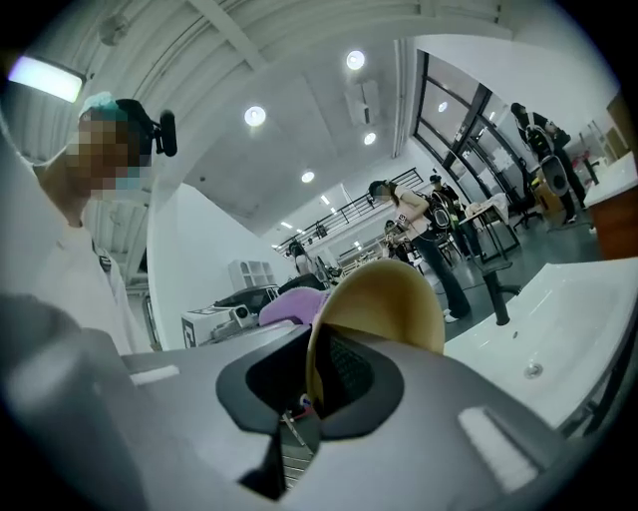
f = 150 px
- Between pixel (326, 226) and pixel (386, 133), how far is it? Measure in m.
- 4.772 meters.
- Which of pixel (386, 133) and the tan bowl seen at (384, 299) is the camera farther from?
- Pixel (386, 133).
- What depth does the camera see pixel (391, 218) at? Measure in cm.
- 552.1 centimeters.
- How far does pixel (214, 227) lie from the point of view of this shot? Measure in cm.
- 278.4 centimeters.
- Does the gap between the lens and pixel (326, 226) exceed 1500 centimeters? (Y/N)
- N.
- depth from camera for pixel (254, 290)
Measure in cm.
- 115.2 centimeters.
